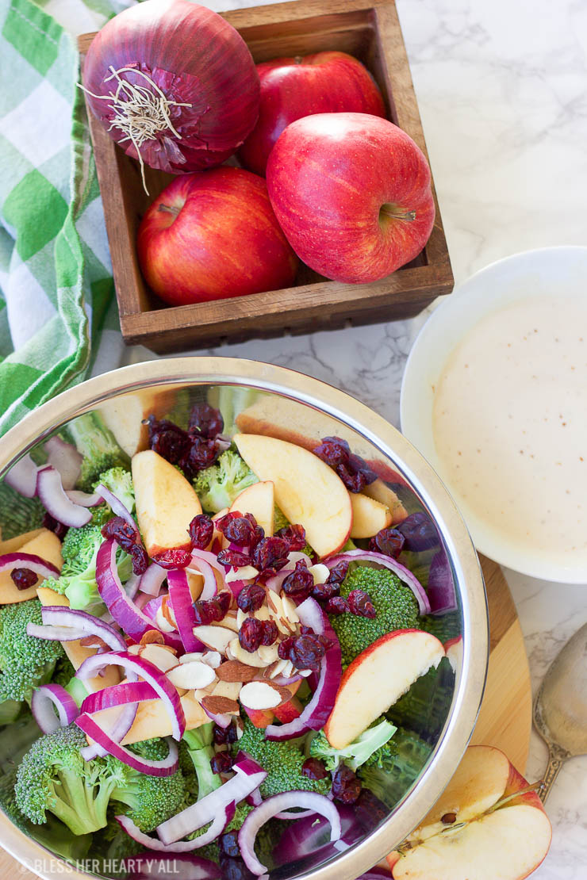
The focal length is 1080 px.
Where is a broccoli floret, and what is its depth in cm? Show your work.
Location: (385, 607)
Opposite edges: (343, 666), (398, 577)
Size in the image = sqrt((398 - 343)^2 + (666 - 577)^2) = 105 px
Physical size: about 4.6 cm
Depth = focal length * physical size / size in the image = 1080 * 4.6 / 105 = 47.3 cm
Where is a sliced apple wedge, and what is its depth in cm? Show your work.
Location: (302, 488)
Opposite edges: (251, 434), (347, 537)
Size in the image = sqrt((347 - 251)^2 + (537 - 434)^2) = 141 px
Physical size: about 6.3 cm
Depth = focal length * physical size / size in the image = 1080 * 6.3 / 141 = 48.3 cm
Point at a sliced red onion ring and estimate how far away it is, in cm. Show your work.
Location: (324, 679)
Opposite edges: (300, 736), (318, 604)
Size in the image = sqrt((318 - 300)^2 + (736 - 604)^2) = 133 px
Physical size: about 5.8 cm
Depth = focal length * physical size / size in the image = 1080 * 5.8 / 133 = 47.1 cm
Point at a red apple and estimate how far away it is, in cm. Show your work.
Location: (351, 195)
Opposite edges: (295, 121), (402, 264)
Size in the image = sqrt((402 - 295)^2 + (264 - 121)^2) = 179 px
Physical size: about 7.7 cm
Depth = focal length * physical size / size in the image = 1080 * 7.7 / 179 = 46.5 cm
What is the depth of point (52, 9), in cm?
55.8
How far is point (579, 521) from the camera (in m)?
0.539
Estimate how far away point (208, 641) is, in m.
0.459
